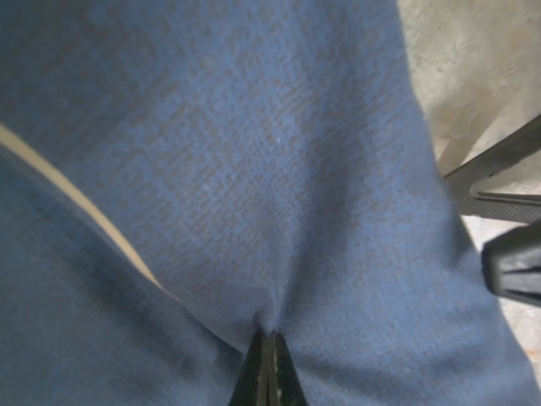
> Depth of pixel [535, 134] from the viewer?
9.7 cm
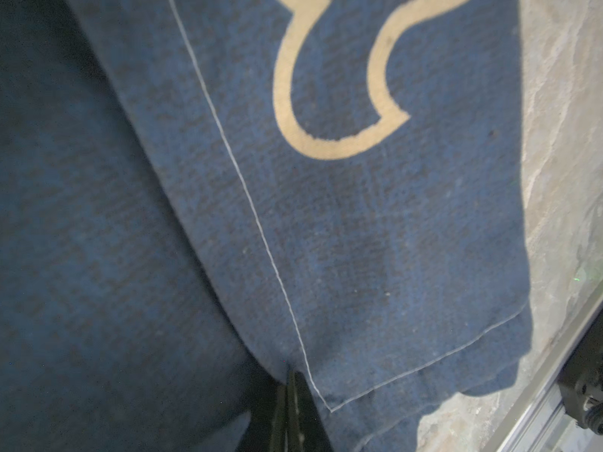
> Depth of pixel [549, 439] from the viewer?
21.3 cm
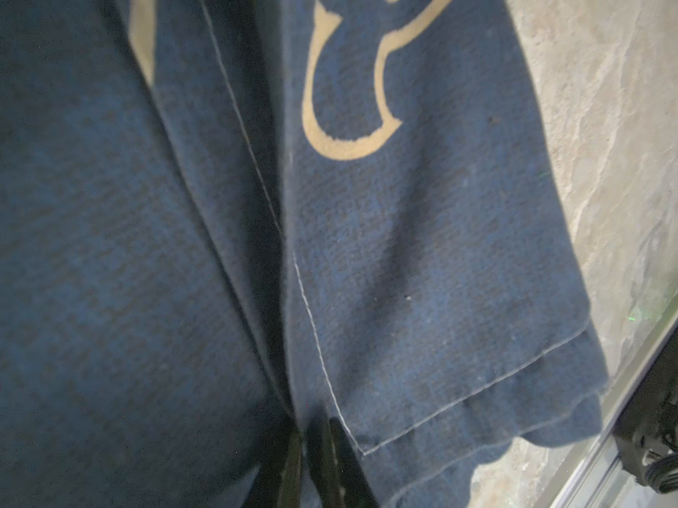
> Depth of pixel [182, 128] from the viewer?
6.0 cm
